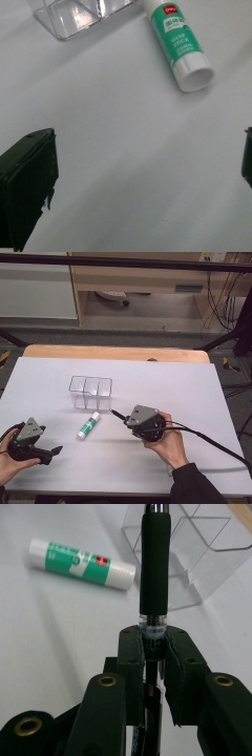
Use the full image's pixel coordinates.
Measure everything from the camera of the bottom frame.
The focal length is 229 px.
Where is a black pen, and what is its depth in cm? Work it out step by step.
Position in the image: (154, 562)
Opposite edges: (140, 629), (165, 630)
Size in the image = sqrt((165 - 140)^2 + (630 - 629)^2) = 25 px
Actual size ≈ 1.1 cm
Distance = focal length * actual size / size in the image = 229 * 1.1 / 25 = 10.1 cm
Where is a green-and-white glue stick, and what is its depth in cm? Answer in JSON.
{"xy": [81, 564], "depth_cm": 20.5}
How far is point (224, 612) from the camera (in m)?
0.267
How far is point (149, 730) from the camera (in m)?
0.090
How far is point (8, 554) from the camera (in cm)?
21.3
